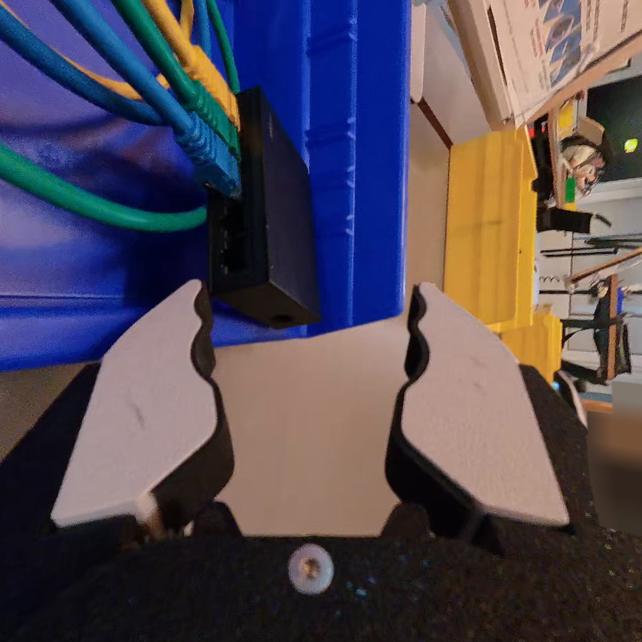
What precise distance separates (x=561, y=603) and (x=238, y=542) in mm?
42

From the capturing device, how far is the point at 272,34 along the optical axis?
19.6cm

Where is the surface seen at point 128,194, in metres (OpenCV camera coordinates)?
(-0.086, -0.058, 0.164)

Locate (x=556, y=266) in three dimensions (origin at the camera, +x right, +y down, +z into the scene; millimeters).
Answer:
(2692, -647, 4301)

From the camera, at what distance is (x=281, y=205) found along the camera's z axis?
0.141 meters

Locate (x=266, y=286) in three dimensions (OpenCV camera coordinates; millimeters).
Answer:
(-18, -12, 123)

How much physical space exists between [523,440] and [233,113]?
128 mm

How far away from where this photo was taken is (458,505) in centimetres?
6.5

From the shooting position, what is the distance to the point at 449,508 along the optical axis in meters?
0.066

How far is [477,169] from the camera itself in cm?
55.1

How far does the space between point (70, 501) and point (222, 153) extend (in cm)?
9.6

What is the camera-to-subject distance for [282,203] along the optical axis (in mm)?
141

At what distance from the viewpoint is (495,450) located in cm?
7.0

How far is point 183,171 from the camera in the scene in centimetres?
18.7

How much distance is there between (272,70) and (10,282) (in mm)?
162

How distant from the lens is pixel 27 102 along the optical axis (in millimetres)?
131

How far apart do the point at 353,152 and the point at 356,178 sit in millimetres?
13
